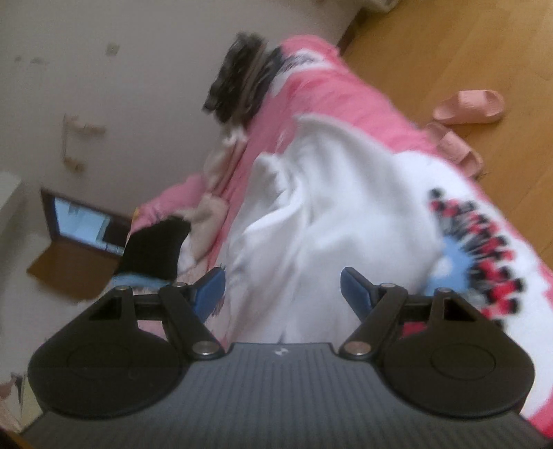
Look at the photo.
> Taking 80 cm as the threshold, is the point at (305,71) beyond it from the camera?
No.
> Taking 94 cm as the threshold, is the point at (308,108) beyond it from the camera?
No.
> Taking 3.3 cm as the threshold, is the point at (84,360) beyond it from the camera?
Yes.
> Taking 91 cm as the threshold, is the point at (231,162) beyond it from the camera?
No.
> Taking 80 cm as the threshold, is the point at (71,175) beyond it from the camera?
Yes.
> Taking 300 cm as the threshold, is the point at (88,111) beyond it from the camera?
No.
